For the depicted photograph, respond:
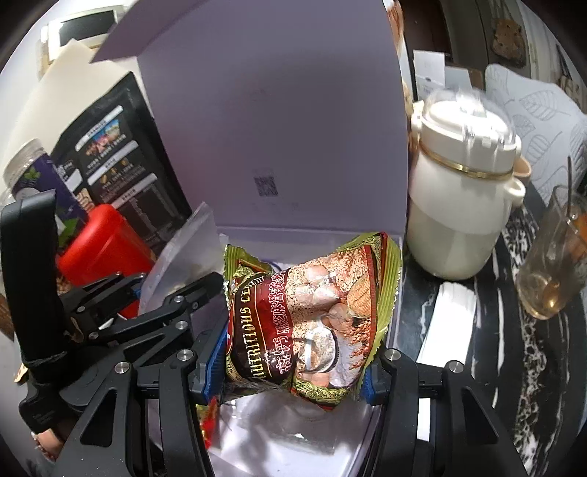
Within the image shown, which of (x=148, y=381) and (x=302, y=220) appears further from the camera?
(x=302, y=220)

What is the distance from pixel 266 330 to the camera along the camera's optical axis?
7.9cm

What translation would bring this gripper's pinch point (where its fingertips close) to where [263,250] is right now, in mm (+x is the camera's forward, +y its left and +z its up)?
(115, 29, 36)

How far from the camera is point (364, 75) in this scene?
9.8 centimetres

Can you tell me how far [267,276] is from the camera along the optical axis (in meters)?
0.095

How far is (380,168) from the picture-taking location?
5.38 inches

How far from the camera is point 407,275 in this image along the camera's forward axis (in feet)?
0.654

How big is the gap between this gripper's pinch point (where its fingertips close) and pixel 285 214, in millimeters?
96

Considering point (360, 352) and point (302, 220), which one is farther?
point (302, 220)

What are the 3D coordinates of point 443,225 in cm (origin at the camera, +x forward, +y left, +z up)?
(13.8, -11.4, 1.8)

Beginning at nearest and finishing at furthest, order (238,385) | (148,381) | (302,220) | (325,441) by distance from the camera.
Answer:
(148,381) → (238,385) → (325,441) → (302,220)

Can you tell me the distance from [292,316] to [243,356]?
2.6cm

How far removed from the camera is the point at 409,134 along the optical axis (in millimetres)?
136

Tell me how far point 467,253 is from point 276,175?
0.557 ft

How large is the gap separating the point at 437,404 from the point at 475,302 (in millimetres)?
142

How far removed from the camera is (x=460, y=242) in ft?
0.449

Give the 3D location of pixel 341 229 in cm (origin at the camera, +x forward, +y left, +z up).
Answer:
(18.6, -4.4, 1.7)

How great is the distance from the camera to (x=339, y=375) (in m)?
0.070

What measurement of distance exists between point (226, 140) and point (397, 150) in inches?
5.14

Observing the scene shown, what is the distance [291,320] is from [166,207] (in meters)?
0.251

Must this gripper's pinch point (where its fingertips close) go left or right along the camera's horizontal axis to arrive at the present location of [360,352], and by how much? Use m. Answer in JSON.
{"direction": "right", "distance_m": 0.024}

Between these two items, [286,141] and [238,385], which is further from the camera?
[286,141]

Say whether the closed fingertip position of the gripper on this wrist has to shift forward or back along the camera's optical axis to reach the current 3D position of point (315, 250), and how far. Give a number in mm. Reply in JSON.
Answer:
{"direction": "forward", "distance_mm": 86}

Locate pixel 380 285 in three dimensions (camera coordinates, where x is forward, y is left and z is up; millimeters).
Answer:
(78, -34, -13)

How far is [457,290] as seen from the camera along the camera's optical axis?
5.97 inches

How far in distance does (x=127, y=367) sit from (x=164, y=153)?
0.797 ft

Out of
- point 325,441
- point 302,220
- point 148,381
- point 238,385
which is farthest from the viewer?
point 302,220
